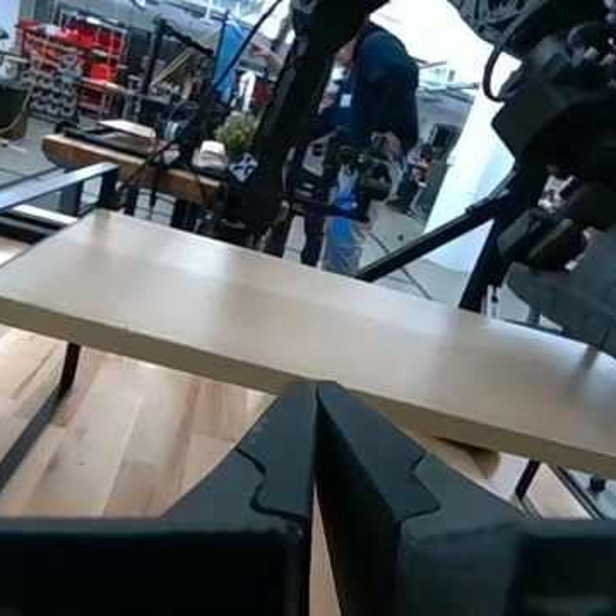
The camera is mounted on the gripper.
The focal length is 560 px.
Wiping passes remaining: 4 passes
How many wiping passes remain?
4 passes remain.
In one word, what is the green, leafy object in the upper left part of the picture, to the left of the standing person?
Plant
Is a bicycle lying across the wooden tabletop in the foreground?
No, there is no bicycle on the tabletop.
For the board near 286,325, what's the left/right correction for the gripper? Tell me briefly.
Should be 0.3cm left.
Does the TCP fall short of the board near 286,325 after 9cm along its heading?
yes
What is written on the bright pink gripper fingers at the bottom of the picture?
The gripper fingers are black, not pink.
